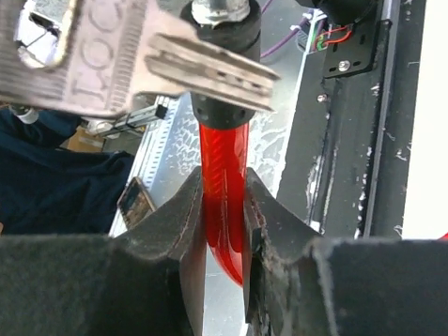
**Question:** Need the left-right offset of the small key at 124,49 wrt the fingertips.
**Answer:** The left/right displacement of the small key at 124,49 relative to the tool tip is 1.8 cm left.

